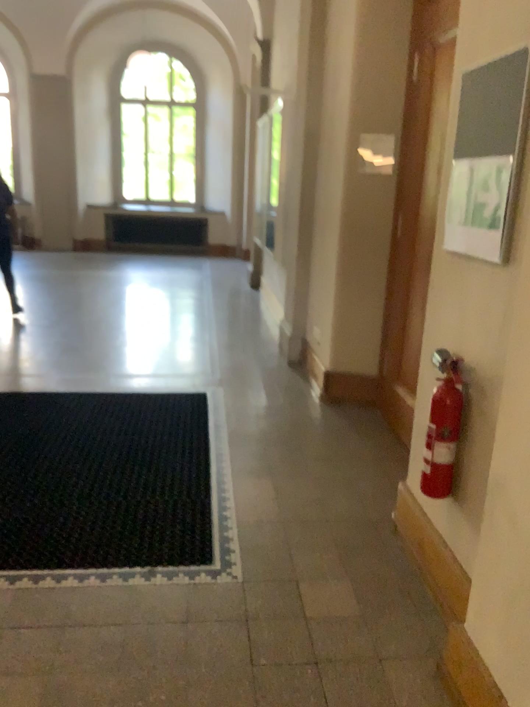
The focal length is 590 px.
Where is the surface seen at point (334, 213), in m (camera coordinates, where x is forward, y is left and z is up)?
(3.90, -0.46, 0.88)

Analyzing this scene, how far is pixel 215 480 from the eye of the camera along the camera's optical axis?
291 cm

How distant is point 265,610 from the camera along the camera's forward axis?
2035 millimetres

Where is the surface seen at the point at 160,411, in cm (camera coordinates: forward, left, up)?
(375, 66, -42)

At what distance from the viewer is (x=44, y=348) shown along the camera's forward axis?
4.97 metres

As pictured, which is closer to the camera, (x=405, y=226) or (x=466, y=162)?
(x=466, y=162)

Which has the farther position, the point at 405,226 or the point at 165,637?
the point at 405,226

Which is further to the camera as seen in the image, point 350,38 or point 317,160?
point 317,160

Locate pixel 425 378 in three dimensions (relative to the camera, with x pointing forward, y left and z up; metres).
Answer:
(2.16, -0.59, -0.12)

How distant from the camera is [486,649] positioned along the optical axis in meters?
1.56

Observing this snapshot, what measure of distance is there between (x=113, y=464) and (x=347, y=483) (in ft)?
3.91

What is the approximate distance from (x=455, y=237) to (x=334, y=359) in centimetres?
203

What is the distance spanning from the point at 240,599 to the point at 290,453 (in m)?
1.23

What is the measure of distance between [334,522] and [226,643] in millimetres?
853

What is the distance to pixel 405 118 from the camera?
3.57m

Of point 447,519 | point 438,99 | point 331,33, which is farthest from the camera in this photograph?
point 331,33

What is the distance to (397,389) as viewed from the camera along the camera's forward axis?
3613 millimetres

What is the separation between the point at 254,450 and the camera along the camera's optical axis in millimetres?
3266

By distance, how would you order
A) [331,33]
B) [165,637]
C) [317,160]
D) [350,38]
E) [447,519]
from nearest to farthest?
[165,637] → [447,519] → [350,38] → [331,33] → [317,160]

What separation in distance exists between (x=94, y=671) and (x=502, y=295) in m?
1.62

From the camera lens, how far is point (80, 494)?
273cm

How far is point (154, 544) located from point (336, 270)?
7.16ft

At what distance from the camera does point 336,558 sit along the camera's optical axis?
2342 mm
